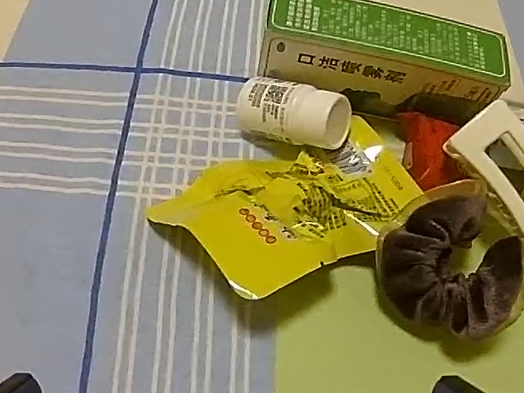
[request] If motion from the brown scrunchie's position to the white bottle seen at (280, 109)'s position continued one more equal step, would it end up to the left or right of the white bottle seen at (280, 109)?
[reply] Left
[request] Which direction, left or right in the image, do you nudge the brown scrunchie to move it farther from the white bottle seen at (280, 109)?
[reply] Right
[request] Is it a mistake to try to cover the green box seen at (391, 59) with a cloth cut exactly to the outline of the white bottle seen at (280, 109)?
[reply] Yes
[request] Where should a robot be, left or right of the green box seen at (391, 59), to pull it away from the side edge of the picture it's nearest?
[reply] Left
